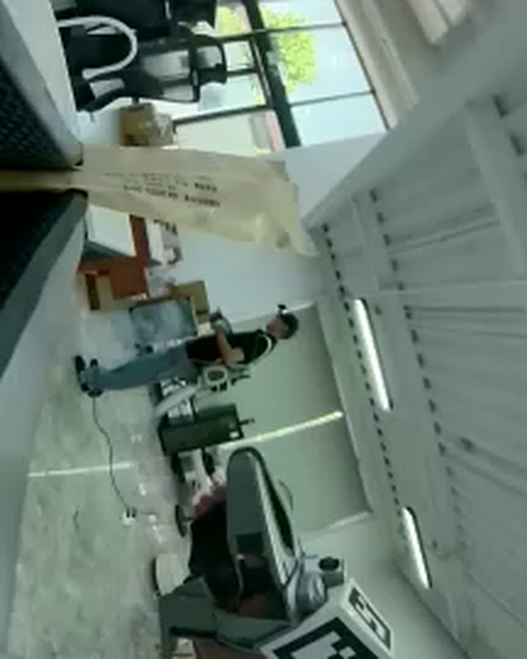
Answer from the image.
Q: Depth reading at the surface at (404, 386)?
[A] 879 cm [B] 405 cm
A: B
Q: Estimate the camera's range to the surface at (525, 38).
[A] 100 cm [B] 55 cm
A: A
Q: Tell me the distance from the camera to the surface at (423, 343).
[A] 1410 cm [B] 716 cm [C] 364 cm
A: C
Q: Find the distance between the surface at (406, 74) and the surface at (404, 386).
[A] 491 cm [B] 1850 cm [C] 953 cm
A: A
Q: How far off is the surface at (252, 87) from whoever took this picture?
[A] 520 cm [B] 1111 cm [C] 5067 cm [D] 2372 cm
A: A
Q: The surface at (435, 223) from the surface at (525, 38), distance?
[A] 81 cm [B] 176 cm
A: B
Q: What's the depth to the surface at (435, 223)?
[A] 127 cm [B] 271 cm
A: B
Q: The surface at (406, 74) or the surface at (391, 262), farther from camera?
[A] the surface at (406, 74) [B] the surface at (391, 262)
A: A
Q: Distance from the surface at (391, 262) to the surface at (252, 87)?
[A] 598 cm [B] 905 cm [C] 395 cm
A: C
